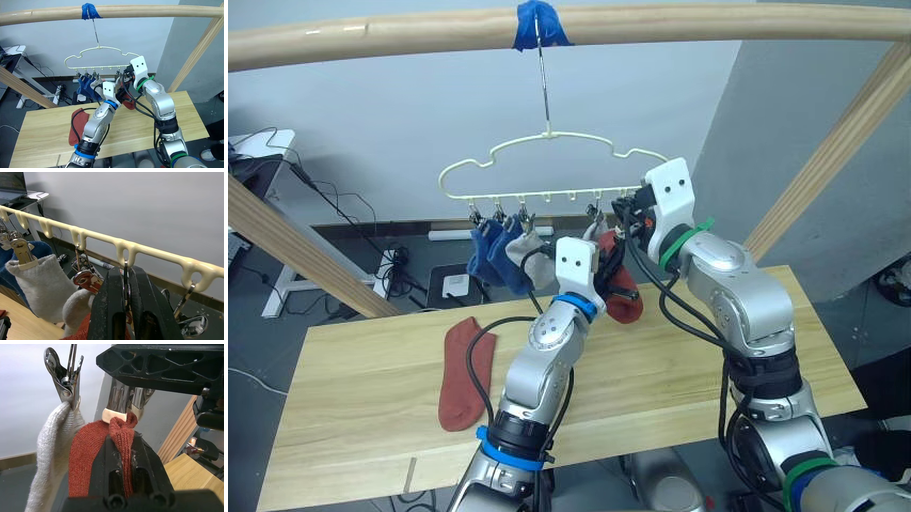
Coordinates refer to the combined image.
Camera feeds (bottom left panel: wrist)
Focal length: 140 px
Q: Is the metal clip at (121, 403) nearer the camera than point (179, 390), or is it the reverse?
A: point (179, 390)
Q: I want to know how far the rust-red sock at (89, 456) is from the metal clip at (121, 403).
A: 50 mm
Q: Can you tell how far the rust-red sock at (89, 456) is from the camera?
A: 101 mm
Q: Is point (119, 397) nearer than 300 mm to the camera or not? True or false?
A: true
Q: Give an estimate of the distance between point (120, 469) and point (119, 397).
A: 67 mm
